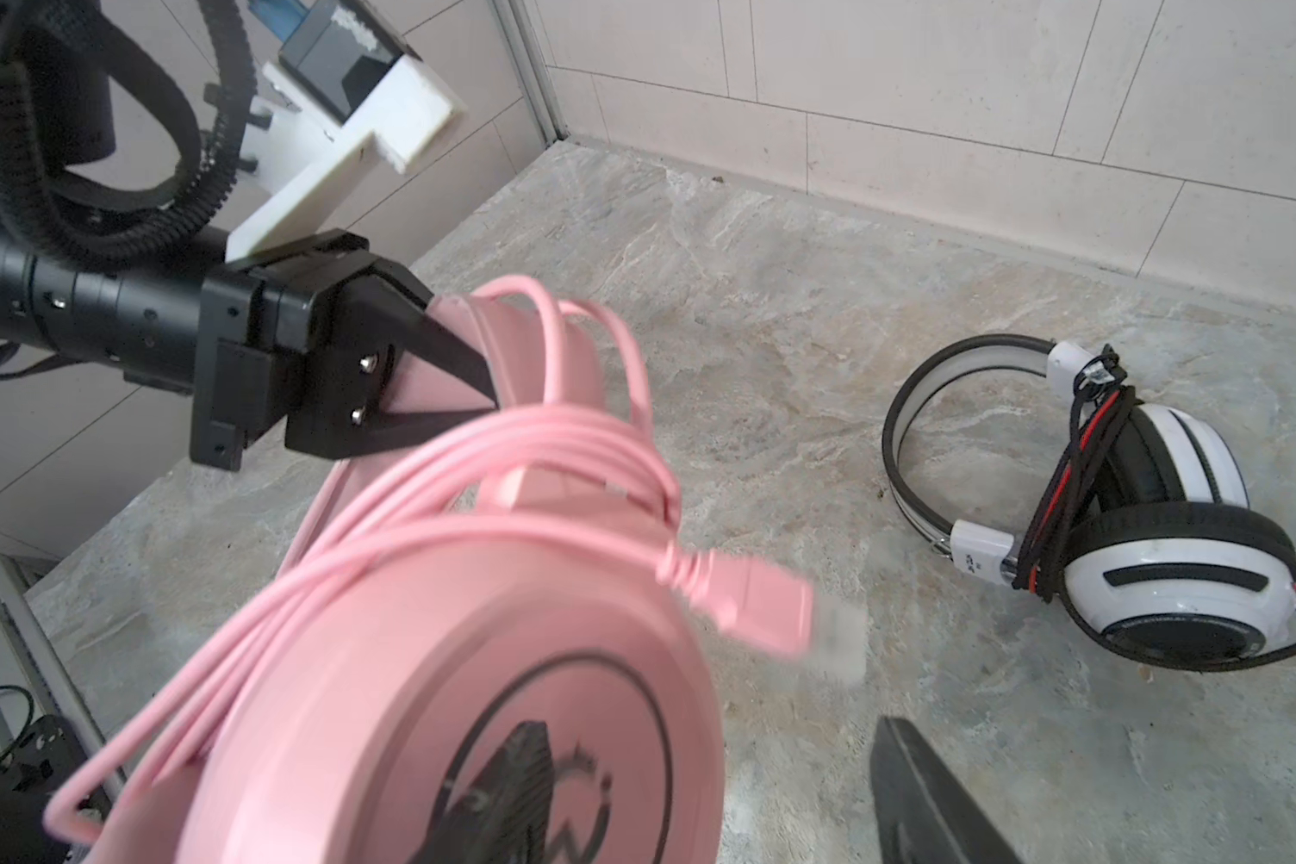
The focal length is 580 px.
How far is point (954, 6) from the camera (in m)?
0.469
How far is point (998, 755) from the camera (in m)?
0.326
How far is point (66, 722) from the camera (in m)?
0.424
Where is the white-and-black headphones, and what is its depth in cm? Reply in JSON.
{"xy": [1171, 569], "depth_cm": 27.9}
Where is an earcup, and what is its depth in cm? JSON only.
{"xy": [1177, 519], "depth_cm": 28.6}
